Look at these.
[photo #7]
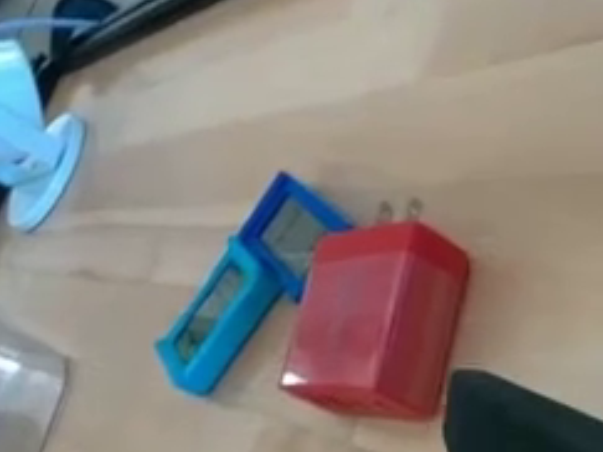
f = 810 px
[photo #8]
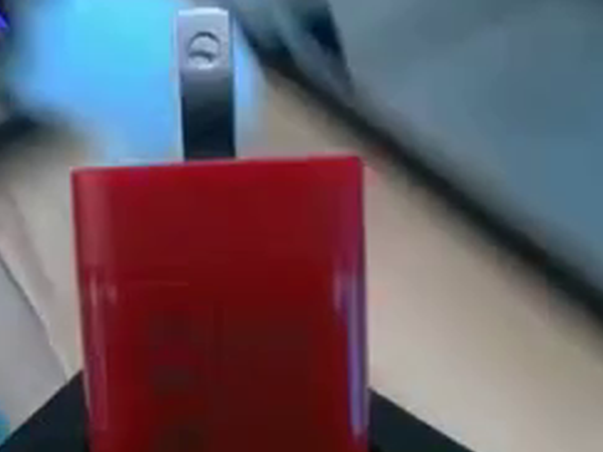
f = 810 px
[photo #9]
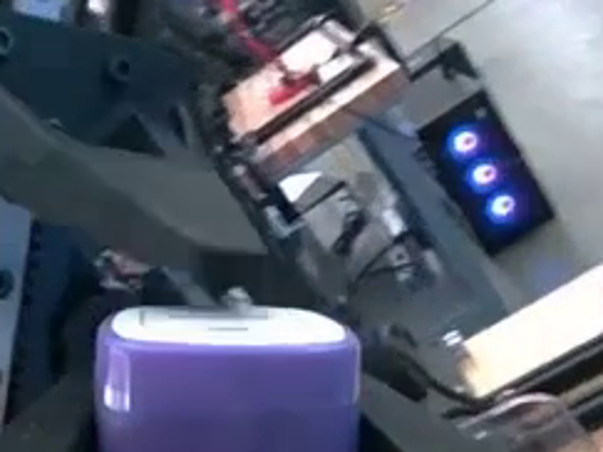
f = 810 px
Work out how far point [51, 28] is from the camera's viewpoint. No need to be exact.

Approximately 0.15 m.

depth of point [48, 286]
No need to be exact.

Approximately 0.17 m.

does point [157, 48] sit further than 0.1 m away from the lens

Yes.

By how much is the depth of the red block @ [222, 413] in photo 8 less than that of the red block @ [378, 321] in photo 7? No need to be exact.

0.17 m.

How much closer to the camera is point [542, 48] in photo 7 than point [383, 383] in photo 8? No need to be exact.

0.15 m.

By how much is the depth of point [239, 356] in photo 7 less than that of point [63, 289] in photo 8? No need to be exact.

0.19 m.

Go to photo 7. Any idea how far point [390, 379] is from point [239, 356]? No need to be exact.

Approximately 0.11 m.

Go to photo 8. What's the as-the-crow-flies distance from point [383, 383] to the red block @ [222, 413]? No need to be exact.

Approximately 0.37 m.

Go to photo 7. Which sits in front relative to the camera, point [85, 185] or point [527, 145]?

Point [527, 145].

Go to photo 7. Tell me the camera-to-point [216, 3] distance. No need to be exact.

Approximately 0.53 m.

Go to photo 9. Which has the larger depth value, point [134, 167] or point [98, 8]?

Point [98, 8].

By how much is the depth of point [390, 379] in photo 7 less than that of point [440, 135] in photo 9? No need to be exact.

2.34 m.

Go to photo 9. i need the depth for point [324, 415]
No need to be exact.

Approximately 0.09 m.

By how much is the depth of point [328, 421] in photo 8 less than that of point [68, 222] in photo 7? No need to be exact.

0.48 m.

